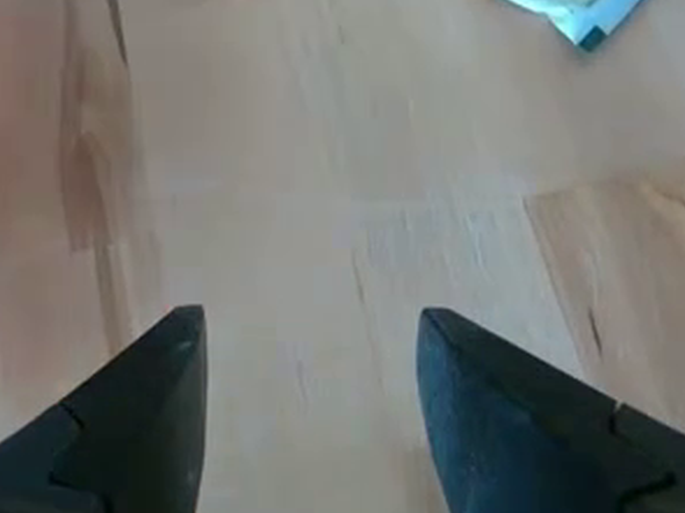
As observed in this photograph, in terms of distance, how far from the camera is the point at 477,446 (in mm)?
89

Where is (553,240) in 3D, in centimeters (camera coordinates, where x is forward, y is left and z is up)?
(17.7, -4.7, 0.4)

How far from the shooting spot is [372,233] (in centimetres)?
18.1

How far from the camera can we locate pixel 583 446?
70mm

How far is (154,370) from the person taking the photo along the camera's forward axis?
0.082m

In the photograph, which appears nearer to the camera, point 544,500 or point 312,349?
point 544,500

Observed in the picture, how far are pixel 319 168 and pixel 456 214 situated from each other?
3.5 cm

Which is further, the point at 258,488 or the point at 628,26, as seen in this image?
the point at 628,26

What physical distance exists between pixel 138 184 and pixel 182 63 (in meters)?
0.036

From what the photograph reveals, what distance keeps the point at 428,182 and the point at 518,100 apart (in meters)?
0.030

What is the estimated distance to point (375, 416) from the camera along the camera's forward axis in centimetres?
16.9

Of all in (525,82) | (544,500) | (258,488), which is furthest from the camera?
(525,82)

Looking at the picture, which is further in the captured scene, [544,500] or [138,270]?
[138,270]

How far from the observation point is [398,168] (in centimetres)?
18.5

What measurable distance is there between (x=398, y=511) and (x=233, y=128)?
9.9cm

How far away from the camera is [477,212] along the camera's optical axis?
180 mm

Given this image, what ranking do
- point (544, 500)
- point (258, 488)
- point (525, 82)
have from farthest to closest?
1. point (525, 82)
2. point (258, 488)
3. point (544, 500)

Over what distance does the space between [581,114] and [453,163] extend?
3.2 cm

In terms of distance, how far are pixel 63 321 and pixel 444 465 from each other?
0.116 meters

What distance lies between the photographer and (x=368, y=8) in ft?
0.649

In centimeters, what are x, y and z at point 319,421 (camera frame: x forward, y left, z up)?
(16.9, 0.6, -3.6)

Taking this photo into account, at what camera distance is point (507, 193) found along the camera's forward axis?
0.181 metres

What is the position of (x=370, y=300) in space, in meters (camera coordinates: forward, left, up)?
(0.176, -0.006, -0.010)
